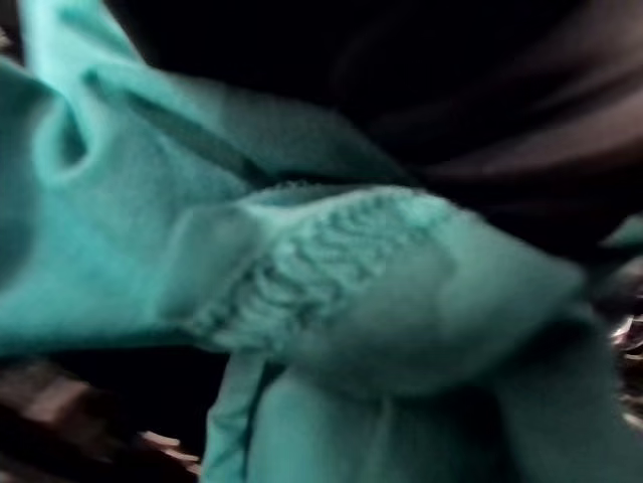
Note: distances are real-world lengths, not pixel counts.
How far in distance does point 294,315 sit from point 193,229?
0.104ft

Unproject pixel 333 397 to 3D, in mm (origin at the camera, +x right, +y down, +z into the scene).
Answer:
(1, 33, 74)

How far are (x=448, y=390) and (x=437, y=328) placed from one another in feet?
0.053

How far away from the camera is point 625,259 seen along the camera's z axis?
3.45 inches

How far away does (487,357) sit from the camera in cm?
6.4

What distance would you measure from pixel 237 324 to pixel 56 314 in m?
0.040

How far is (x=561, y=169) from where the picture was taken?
0.072m

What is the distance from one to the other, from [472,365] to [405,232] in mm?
31

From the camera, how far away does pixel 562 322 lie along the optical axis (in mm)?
64

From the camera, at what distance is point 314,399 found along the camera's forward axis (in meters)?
0.075

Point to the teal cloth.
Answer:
(300, 303)

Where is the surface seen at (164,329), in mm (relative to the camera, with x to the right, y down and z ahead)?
(-39, 16, 74)

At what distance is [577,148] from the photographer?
7.0 cm

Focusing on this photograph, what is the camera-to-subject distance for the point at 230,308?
7.3 centimetres

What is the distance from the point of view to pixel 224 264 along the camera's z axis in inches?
2.89
